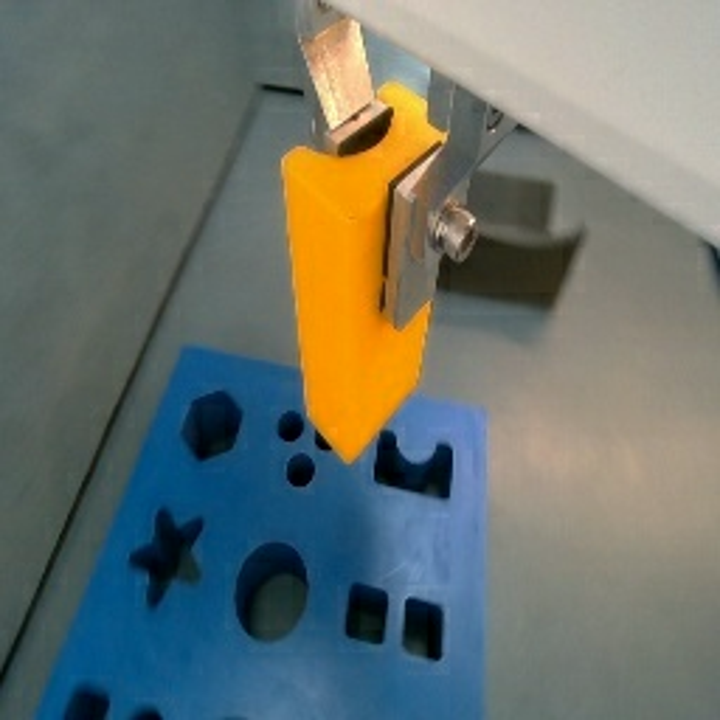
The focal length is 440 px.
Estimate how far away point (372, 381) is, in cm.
16.6
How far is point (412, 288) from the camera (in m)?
0.135
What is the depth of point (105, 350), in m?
0.356
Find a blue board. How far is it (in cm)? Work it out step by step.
Pixel: (375, 563)
Endpoints: (111, 534), (485, 534)
Size in pixels = 485 - 111 = 374 px
Actual size ~ 23.1 cm
Distance from the camera = focal length * actual size / size in pixels = 440 * 23.1 / 374 = 27.2 cm
